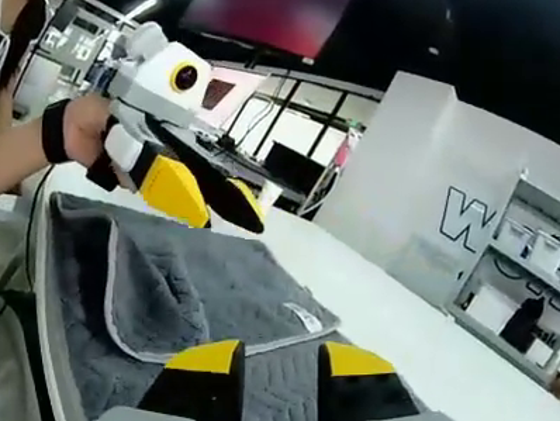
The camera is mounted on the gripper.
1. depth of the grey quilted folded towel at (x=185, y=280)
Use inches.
9.9
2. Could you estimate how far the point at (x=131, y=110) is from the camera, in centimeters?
19.8
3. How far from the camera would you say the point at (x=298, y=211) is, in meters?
3.107
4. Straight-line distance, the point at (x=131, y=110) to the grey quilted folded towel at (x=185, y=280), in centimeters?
15.2
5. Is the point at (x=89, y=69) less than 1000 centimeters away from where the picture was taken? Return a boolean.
true
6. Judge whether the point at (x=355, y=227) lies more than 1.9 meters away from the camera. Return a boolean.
true
